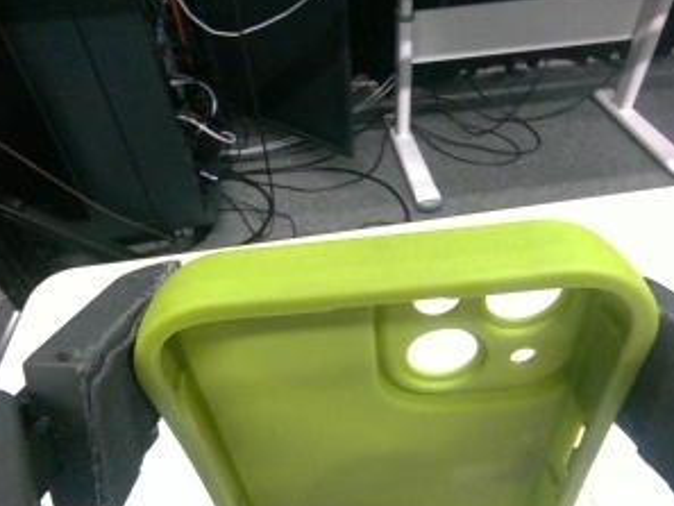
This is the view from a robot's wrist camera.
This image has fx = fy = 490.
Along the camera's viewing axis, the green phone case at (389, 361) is 7.9 cm out.
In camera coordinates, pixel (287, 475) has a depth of 9.4 cm.
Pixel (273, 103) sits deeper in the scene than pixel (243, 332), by 134.8 cm.
